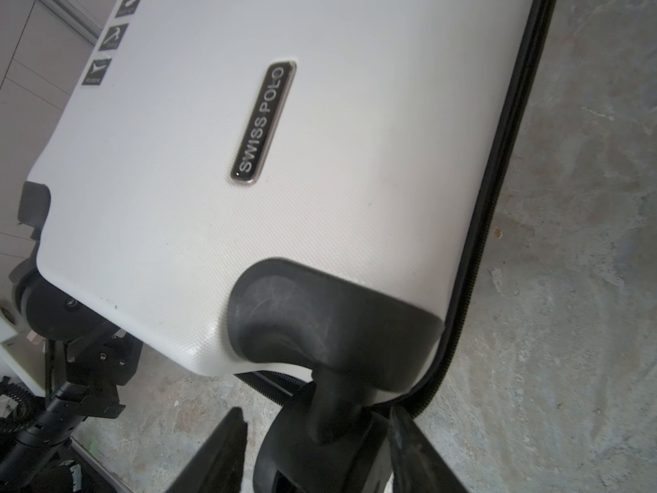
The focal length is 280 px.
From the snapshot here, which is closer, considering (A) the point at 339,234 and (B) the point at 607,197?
(A) the point at 339,234

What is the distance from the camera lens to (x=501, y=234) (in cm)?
27.6

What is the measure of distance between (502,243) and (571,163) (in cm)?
8.7

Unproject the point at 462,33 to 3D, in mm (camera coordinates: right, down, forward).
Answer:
(53, -80, 121)

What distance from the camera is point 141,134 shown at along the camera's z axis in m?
0.16

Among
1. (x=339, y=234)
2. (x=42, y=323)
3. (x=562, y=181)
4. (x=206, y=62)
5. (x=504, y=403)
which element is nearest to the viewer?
(x=339, y=234)

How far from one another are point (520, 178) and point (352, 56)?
0.775 ft

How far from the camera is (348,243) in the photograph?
0.325 ft

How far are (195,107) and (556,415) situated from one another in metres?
0.33

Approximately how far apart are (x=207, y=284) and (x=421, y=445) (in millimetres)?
92

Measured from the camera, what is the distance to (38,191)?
0.19 metres

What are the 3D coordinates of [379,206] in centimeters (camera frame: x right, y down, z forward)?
(1.8, -1.3, 10.1)

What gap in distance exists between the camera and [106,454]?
0.40 meters

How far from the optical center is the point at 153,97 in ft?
0.55

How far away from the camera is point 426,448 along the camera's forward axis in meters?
0.07

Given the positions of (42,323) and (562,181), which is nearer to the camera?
(42,323)

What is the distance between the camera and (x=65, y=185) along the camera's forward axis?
0.18m

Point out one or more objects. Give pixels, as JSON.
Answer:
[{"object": "corner wheel", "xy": [315, 452]}]
